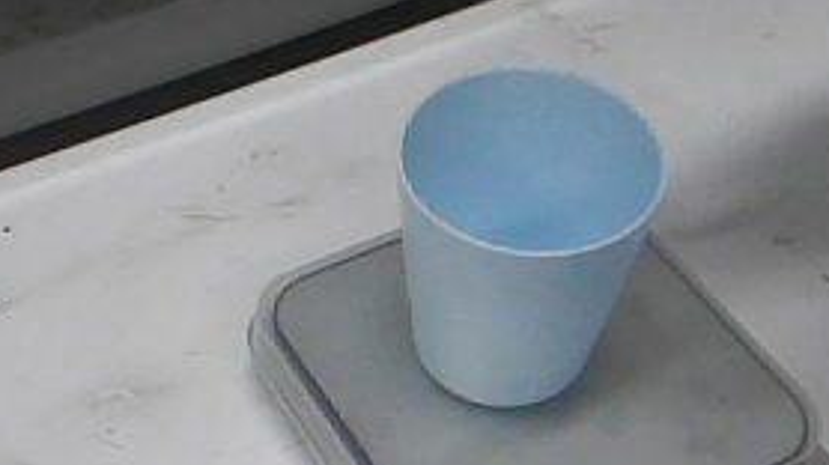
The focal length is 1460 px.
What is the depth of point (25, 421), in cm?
50.1
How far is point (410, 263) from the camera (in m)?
0.43
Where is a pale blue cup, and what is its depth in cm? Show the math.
Pixel: (532, 168)
Opposite edges: (441, 382), (570, 77)
Span in pixels = √((570 - 441)² + (382 - 77)²) = 331 px
Real span ≈ 9.8 cm
Distance from the camera = focal length · real span / span in pixels = 1460 · 9.8 / 331 = 43.2 cm
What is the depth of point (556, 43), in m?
0.63
